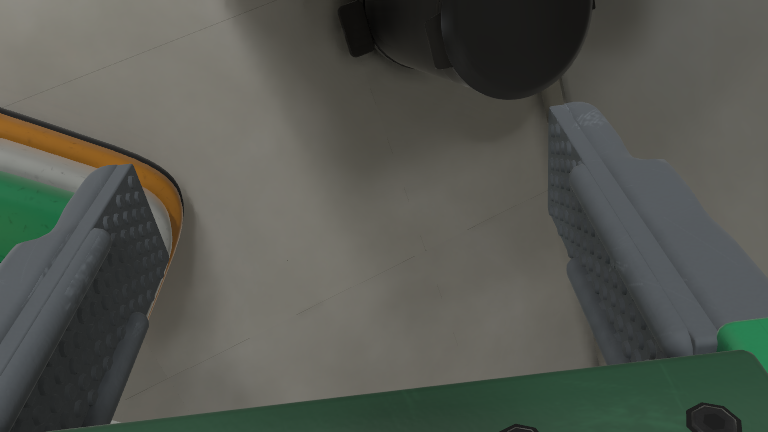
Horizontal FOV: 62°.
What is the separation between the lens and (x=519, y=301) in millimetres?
1574

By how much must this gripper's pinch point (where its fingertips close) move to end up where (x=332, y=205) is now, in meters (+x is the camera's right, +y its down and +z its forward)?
(-0.097, -0.014, 1.157)

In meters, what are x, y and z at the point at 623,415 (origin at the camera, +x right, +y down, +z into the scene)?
(0.023, 0.019, 0.061)

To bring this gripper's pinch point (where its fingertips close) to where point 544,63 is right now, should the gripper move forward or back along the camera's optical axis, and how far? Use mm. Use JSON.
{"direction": "forward", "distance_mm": 780}

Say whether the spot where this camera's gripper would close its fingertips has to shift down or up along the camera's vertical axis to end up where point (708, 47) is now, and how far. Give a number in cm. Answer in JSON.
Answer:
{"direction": "up", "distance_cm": 23.4}

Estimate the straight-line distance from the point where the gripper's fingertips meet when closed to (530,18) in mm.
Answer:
812

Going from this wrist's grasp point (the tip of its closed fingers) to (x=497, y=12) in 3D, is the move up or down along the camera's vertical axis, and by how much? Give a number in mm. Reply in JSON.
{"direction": "up", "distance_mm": 270}

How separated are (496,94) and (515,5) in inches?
5.05

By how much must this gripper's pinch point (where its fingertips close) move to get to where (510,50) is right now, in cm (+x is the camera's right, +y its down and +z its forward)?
(18.6, -22.5, 74.7)

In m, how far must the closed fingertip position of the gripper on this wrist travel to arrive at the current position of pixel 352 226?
1.191

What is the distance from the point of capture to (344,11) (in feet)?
3.747

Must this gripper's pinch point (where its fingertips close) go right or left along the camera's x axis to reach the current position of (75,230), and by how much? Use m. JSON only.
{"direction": "left", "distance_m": 0.051}

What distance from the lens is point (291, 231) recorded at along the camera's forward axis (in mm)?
1298

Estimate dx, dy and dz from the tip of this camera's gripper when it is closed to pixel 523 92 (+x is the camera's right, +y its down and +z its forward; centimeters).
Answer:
(21.6, -17.6, 79.9)

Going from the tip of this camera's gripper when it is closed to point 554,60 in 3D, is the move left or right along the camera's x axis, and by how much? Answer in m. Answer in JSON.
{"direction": "right", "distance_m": 0.258}

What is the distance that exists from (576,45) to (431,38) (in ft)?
0.749

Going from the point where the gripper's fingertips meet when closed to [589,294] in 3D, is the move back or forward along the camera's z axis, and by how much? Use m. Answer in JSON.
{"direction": "back", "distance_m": 0.030}

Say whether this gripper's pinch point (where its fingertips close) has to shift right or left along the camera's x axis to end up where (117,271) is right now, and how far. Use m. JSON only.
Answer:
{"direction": "left", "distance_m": 0.046}

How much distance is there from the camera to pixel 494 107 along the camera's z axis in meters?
1.365

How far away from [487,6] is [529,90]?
0.149 metres
